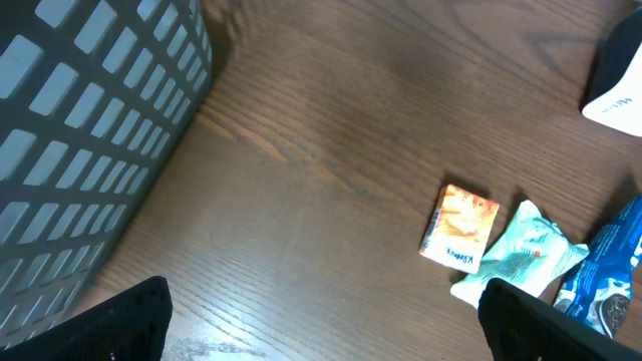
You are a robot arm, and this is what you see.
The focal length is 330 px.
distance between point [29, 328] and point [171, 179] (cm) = 15.8
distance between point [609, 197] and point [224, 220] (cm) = 41.4
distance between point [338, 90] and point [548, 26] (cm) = 26.0
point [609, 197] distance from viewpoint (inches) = 13.8
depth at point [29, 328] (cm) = 24.1
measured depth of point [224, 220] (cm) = 33.3
